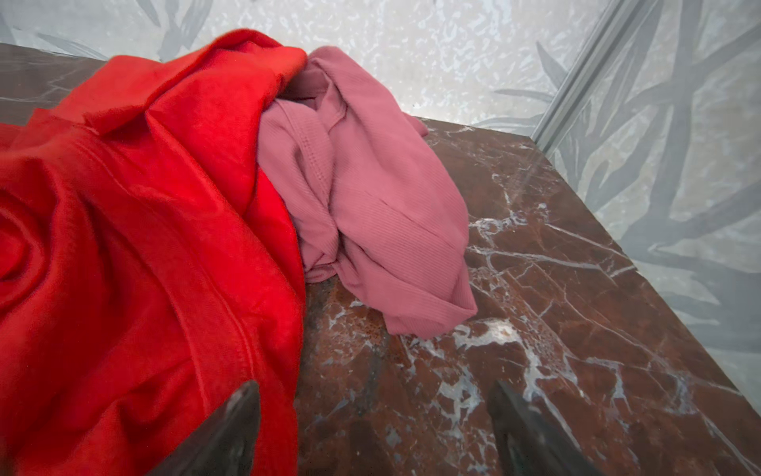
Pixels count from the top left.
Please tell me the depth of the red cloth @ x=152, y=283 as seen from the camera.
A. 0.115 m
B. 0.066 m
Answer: A
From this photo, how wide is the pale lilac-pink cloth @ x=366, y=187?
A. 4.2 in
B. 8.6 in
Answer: A
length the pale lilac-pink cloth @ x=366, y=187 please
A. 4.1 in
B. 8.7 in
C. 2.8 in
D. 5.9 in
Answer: B
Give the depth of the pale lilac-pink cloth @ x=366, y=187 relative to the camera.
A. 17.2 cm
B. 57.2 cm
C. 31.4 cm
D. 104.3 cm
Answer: A
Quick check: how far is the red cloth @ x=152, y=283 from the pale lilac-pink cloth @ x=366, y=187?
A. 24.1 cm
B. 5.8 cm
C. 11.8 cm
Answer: C
